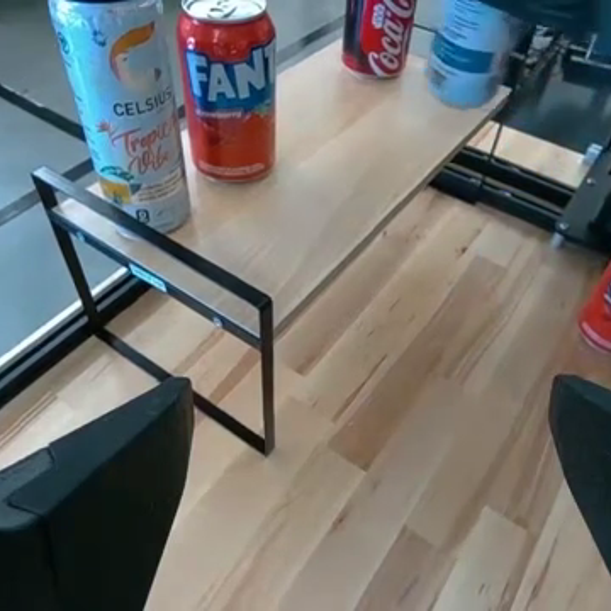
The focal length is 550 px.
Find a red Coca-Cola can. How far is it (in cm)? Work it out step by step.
Pixel: (362, 51)
Opposite edges: (343, 39), (409, 39)
Size in the image = 409 - 343 = 66 px
Actual size ~ 6.3 cm
Depth = focal length * actual size / size in the image = 550 * 6.3 / 66 = 52.5 cm
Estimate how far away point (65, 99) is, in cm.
242.5
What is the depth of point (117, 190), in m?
0.35
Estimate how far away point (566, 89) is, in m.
2.03
